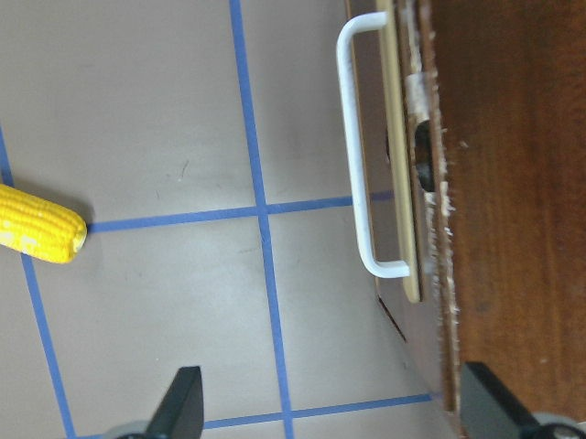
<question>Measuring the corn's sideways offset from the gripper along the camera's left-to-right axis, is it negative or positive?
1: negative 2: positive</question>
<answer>1</answer>
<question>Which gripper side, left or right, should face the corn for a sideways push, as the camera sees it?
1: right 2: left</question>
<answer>2</answer>
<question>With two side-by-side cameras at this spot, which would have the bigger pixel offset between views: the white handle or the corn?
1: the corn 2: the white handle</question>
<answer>2</answer>
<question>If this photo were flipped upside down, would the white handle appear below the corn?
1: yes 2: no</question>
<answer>1</answer>
